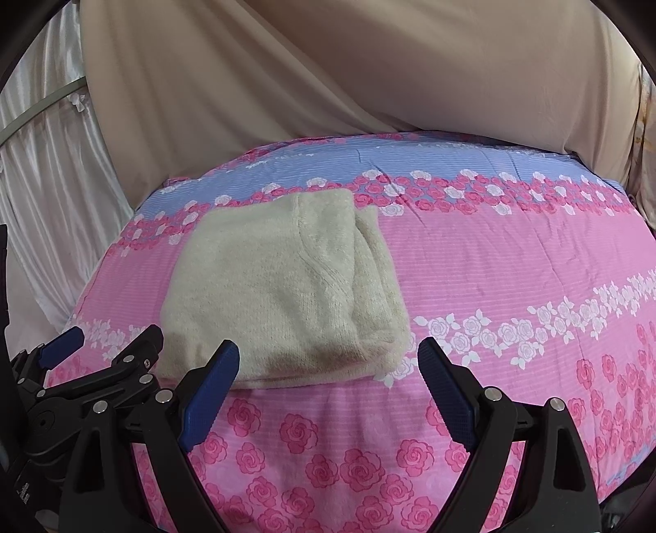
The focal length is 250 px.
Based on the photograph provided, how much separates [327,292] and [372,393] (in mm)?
105

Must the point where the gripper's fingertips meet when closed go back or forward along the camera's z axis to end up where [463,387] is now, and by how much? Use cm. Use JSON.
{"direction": "back", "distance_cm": 5.4}

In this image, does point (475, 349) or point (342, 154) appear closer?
point (475, 349)

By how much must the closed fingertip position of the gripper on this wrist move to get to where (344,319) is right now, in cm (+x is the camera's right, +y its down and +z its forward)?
(0.9, -0.4, 6.2)

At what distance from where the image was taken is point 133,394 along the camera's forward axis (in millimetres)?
74

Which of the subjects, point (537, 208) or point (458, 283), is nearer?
point (458, 283)

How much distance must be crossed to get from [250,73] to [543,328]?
2.366 feet

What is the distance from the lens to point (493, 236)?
314mm

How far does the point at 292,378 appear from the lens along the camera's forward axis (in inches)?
8.31

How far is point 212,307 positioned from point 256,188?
12.96 inches

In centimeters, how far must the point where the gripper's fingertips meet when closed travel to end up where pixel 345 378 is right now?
9.4

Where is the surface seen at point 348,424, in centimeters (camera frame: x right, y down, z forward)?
(1.6, 13.4, 20.1)

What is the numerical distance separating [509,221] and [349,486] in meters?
0.42

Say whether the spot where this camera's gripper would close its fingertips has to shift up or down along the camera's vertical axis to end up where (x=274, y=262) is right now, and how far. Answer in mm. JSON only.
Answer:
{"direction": "up", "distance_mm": 49}

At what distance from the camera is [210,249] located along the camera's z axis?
0.27 m

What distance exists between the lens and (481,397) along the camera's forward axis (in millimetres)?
69

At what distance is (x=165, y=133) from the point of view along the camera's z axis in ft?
1.68

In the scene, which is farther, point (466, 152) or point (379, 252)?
point (466, 152)

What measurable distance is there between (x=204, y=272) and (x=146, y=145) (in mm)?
570

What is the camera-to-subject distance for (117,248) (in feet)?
1.51

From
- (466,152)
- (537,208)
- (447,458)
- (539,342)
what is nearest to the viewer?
(447,458)

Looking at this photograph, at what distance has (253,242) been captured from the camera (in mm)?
270

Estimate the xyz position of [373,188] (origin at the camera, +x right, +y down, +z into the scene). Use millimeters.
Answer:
(74, -150, 417)

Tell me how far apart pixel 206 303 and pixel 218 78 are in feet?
1.84

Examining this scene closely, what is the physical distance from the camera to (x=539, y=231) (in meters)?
0.31

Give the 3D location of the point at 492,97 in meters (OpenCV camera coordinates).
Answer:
(0.353, -0.390, 0.366)

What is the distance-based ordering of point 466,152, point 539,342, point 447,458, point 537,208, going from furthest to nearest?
1. point 466,152
2. point 537,208
3. point 539,342
4. point 447,458
